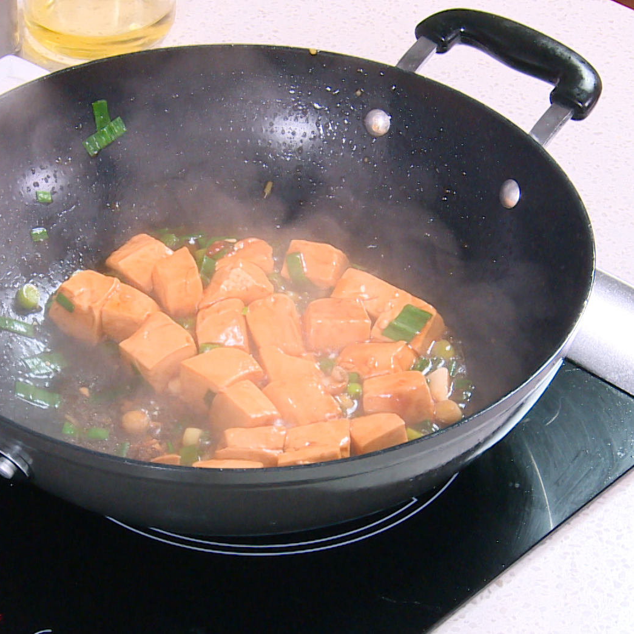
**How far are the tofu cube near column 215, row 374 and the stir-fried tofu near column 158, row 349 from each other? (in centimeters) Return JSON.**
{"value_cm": 3.3}

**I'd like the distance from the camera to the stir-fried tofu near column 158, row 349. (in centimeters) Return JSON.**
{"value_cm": 61.7}

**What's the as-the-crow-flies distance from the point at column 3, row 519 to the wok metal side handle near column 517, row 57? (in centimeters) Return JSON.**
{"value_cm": 31.7}

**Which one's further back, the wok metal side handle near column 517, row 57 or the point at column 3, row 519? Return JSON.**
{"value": "wok metal side handle near column 517, row 57"}

